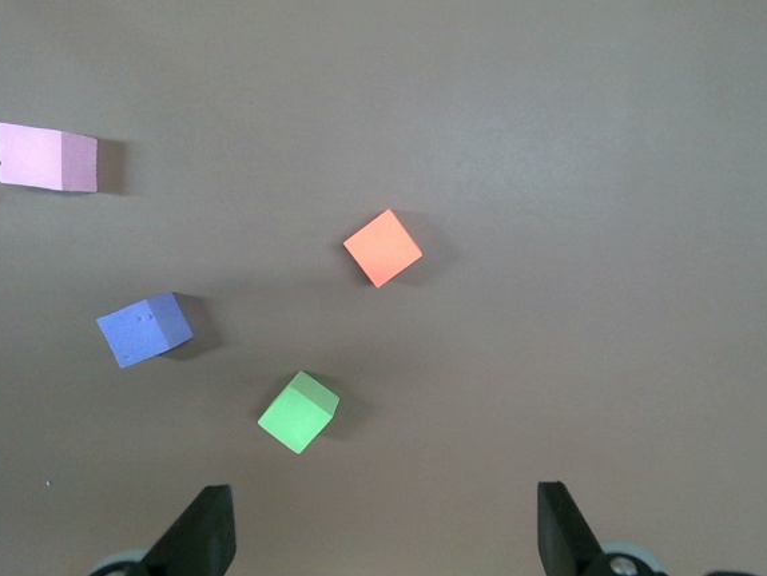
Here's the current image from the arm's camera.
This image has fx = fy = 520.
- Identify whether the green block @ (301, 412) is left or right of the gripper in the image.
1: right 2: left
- 2
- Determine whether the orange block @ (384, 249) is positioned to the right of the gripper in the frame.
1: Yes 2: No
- 2
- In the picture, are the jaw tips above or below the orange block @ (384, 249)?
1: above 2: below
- 2
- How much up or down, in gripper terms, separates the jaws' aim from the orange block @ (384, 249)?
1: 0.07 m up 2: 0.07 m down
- 1
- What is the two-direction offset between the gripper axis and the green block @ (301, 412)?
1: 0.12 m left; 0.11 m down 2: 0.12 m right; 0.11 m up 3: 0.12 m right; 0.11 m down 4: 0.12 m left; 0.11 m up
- 1
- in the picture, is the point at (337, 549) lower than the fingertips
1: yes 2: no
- 1
